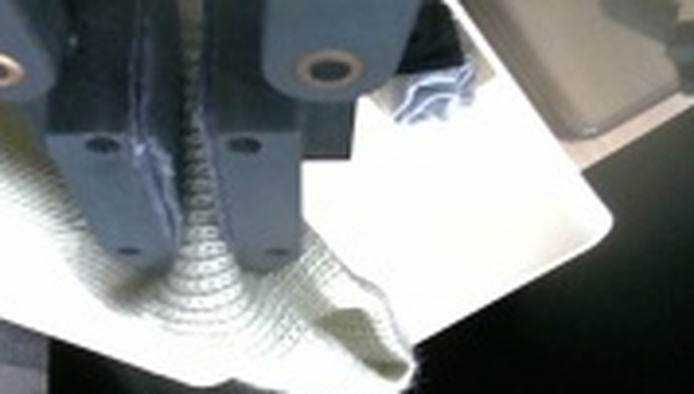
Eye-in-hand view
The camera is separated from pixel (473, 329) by 1.47 m.
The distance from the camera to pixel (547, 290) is 1.42 m.
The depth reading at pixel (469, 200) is 0.60 m.
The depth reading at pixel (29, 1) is 0.07 m.
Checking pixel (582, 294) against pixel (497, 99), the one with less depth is pixel (497, 99).
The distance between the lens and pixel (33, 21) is 0.07 m.
